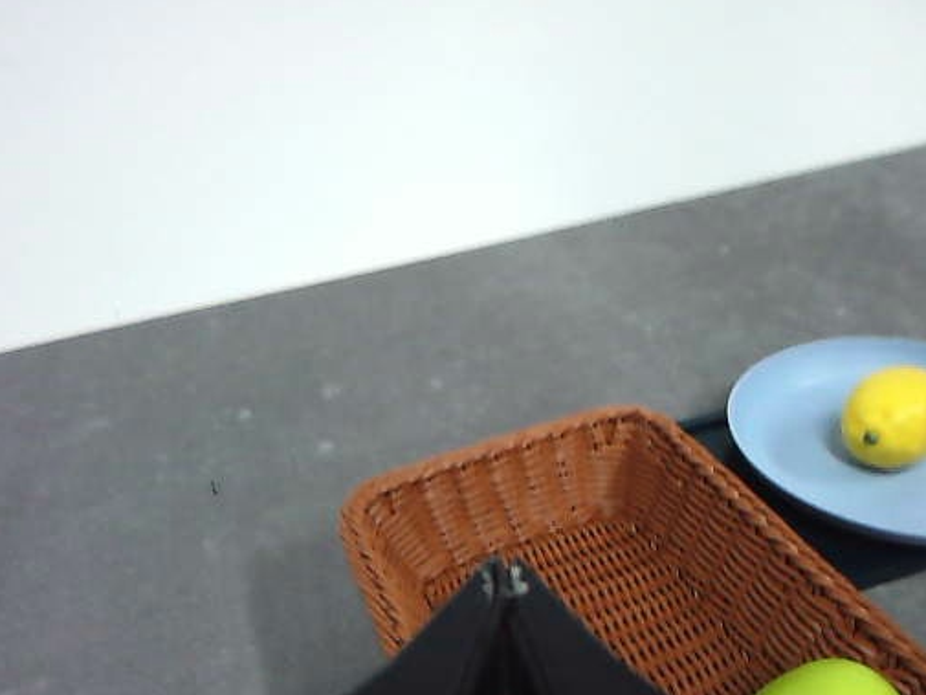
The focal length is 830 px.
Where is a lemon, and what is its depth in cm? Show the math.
Pixel: (895, 419)
Endpoints: (895, 367), (895, 468)
Span in the image = 468 − 367 = 101 px
Actual span ≈ 6.1 cm
Depth = focal length × actual span / span in the image = 830 × 6.1 / 101 = 50.1 cm
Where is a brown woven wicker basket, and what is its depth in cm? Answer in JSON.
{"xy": [699, 587], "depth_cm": 43.2}
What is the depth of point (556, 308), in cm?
70.9
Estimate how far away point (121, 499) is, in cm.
54.3
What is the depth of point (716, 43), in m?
0.789
